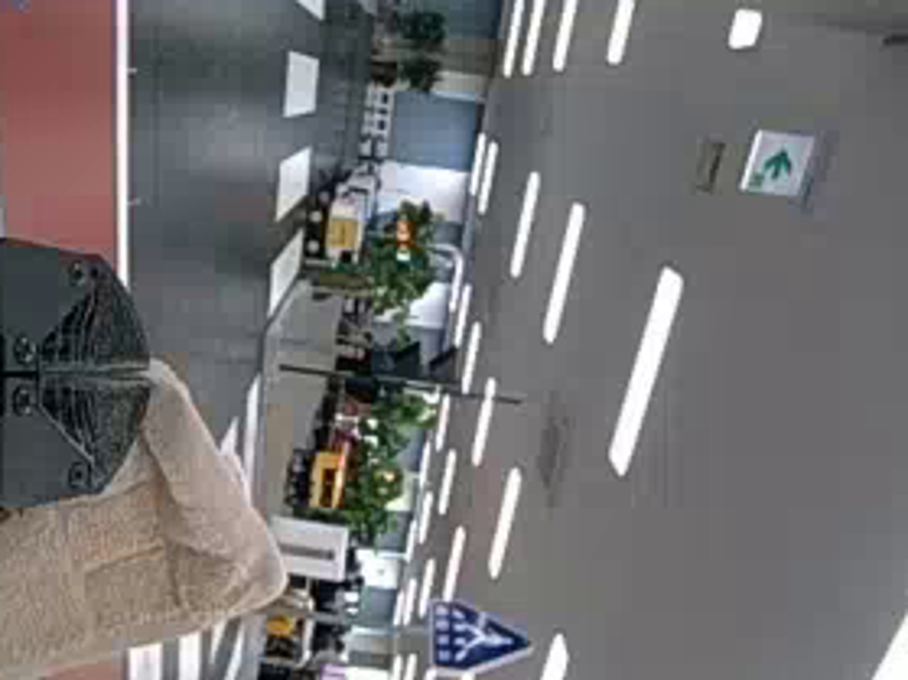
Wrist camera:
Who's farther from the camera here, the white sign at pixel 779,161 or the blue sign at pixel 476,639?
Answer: Measured from the camera, the farther of the white sign at pixel 779,161 and the blue sign at pixel 476,639 is the blue sign.
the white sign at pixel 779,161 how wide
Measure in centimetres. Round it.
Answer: The real-world width of the white sign at pixel 779,161 is close to 25 cm.
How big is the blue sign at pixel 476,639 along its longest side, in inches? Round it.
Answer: The true length of the blue sign at pixel 476,639, not its pixel size, is 18 in.
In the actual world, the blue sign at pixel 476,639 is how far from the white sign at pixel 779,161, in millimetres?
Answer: The Euclidean distance from the blue sign at pixel 476,639 to the white sign at pixel 779,161 measures 2422 mm.
